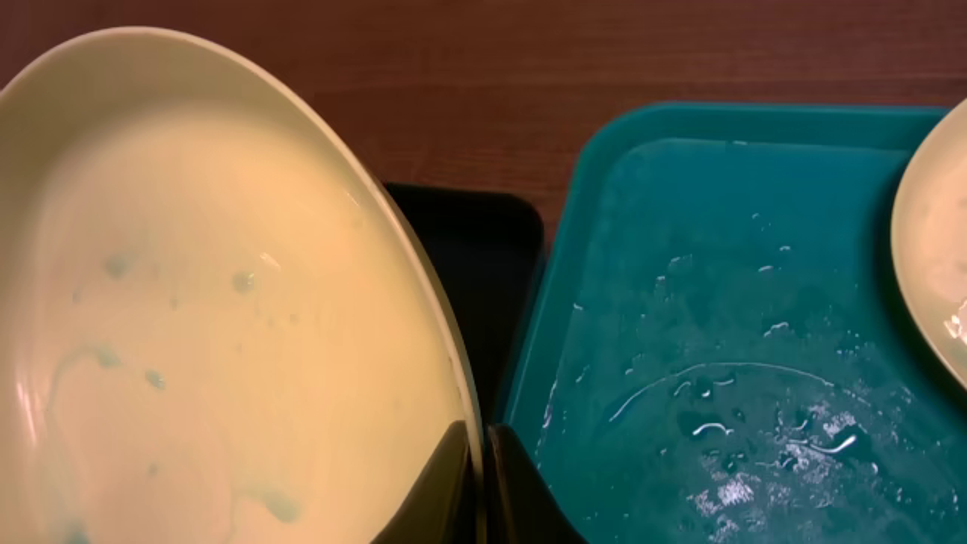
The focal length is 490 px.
Measured horizontally, which side edge of the photo is a longer distance from the turquoise tray at (726, 304): left or right? Return JSON.
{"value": "left"}
To centre the lime-green plate at (198, 304), which direction would be counterproductive to pan, right or left? Return JSON.
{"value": "right"}
